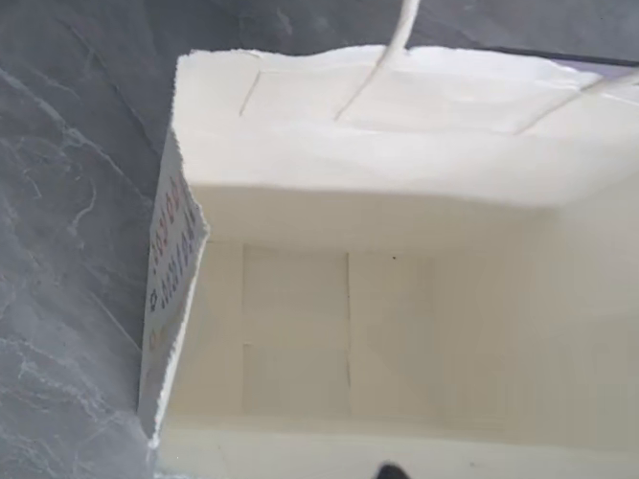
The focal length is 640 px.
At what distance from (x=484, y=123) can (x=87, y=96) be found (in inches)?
12.14

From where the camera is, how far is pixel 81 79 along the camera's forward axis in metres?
0.46

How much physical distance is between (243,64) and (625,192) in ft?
0.63

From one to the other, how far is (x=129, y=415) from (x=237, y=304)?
0.10 meters

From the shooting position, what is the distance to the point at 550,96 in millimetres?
239

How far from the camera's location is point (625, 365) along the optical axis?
31.0 cm

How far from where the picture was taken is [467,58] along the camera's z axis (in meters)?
0.22

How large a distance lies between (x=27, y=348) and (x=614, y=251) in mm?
336

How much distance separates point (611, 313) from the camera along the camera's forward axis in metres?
0.32

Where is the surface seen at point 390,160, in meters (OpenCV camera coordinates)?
(0.028, -0.035, 0.299)

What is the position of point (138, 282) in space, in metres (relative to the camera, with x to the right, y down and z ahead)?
(-0.128, 0.027, 0.437)

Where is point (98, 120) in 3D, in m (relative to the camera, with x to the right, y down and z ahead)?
(-0.167, -0.083, 0.452)

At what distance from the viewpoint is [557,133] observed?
0.897ft

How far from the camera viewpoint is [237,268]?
455 mm

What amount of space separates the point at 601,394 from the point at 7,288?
13.41 inches

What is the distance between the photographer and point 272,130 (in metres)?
0.26

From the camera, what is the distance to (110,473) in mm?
408
